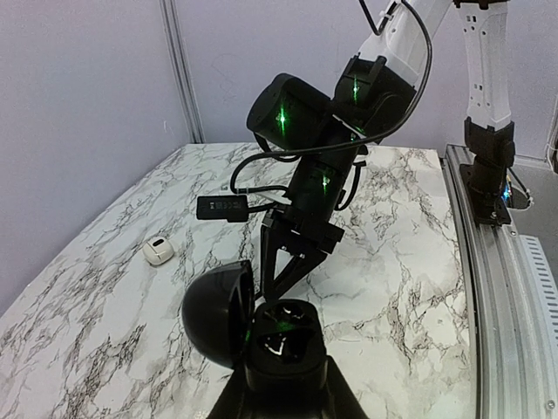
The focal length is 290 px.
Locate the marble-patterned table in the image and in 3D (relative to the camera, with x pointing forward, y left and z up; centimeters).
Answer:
(401, 289), at (33.1, -14.2, -9.0)

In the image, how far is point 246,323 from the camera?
82mm

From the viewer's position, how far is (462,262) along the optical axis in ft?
1.137

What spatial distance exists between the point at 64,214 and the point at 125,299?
0.296m

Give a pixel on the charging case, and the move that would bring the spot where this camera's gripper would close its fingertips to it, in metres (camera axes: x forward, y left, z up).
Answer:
[281, 336], offset (-0.014, 0.002, 0.019)

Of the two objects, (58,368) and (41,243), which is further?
(41,243)

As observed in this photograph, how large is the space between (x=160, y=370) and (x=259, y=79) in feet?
2.294

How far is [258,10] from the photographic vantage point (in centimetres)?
60.7

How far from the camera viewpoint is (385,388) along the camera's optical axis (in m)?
0.238

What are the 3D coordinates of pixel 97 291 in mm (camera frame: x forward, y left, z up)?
(387, 293, -120)

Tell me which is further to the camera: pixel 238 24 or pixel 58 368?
pixel 238 24

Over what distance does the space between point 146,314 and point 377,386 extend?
0.293m

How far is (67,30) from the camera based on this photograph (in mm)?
417

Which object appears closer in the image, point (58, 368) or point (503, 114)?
point (58, 368)

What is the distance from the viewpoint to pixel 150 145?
72.3 centimetres

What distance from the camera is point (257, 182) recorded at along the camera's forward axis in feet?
1.934

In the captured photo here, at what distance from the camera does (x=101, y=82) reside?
0.539 metres

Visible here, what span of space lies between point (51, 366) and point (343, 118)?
0.483 metres

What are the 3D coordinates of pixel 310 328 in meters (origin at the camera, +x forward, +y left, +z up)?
(0.083, -0.008, -0.034)
